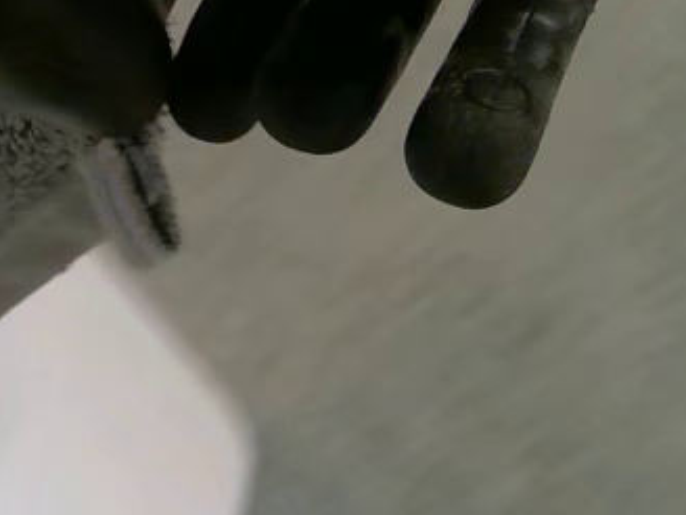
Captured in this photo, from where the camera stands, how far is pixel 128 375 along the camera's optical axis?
629 millimetres

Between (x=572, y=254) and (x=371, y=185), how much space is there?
0.579 feet

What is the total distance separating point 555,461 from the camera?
0.797m

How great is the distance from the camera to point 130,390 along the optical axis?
0.619m

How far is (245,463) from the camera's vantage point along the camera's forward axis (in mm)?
720

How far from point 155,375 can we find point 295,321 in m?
0.147

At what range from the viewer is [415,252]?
0.734 m

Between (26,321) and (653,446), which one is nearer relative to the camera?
(26,321)

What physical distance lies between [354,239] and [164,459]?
251 mm

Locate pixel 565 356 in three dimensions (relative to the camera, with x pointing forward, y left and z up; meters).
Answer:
(0.761, -0.189, -0.085)

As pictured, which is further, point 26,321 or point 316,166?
point 316,166

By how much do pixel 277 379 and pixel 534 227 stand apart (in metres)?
0.267

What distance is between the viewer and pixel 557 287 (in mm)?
740

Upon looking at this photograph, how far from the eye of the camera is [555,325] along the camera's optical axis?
29.60 inches

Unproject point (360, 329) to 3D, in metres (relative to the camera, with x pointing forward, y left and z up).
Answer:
(0.760, -0.014, -0.064)

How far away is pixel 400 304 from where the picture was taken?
2.464 feet

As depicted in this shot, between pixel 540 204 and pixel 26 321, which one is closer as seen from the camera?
pixel 26 321

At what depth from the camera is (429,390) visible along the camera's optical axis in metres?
0.777

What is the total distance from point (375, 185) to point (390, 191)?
13 millimetres

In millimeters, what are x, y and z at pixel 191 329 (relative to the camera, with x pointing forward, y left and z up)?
(762, 141, -67)

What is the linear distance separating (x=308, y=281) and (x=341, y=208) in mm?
74
